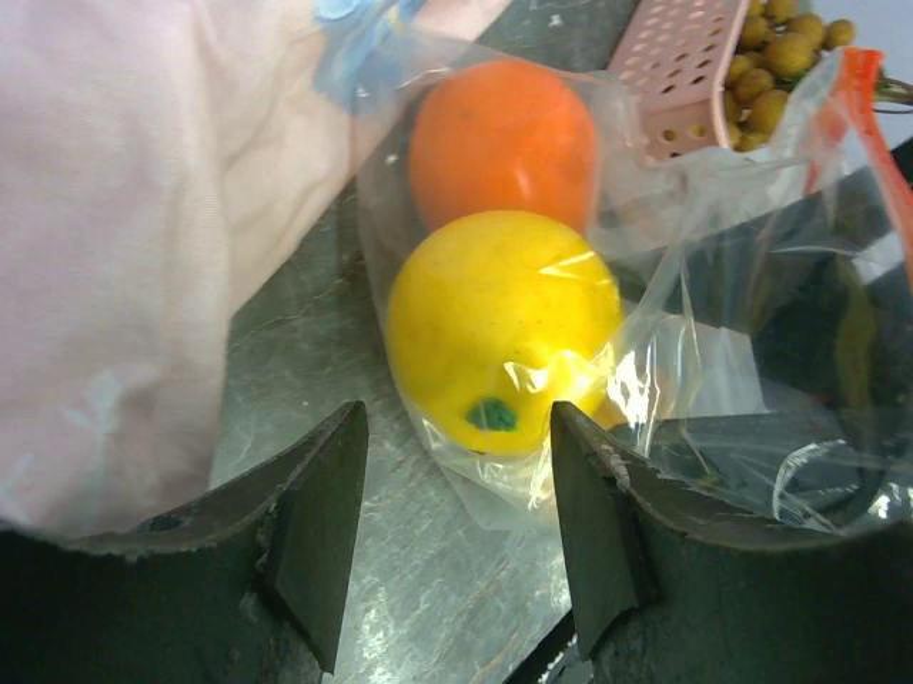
Query: Would a gripper entering from the right border of the photo reach the pink basket located at (676, 49) sooner than one entering from the left border?
Result: yes
Query: If this photo were cropped to just its left half, would most of the pink basket located at (676, 49) survive the crop?
Result: no
